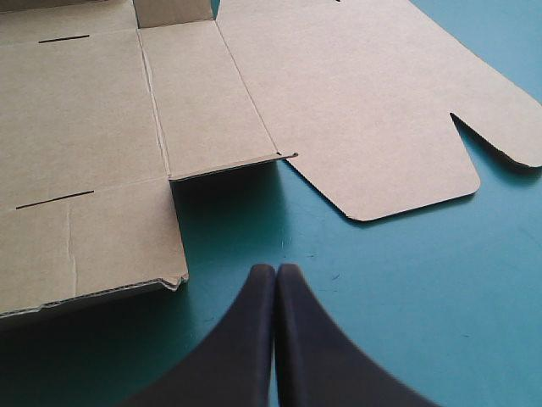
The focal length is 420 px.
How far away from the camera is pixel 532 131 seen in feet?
0.96

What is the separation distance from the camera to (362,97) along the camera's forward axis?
31.3cm

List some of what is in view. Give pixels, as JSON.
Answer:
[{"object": "box", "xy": [85, 127]}]

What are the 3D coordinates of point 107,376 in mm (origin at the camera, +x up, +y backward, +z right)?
(-82, -181, -69)

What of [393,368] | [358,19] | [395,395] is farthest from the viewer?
[358,19]

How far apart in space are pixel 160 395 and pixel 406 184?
218mm

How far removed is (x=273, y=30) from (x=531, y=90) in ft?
0.71

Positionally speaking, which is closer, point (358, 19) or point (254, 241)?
point (254, 241)

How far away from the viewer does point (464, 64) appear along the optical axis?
0.35 meters

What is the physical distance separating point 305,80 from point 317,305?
0.831 feet

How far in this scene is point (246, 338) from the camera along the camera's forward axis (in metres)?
0.08

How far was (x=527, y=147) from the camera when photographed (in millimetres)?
280

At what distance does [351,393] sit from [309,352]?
0.046ft

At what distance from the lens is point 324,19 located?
387 millimetres

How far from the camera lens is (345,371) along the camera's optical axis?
69 millimetres

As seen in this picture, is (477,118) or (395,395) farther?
(477,118)

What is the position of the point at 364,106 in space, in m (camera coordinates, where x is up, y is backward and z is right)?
(0.056, -0.305, 0.069)

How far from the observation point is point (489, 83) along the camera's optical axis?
333 millimetres
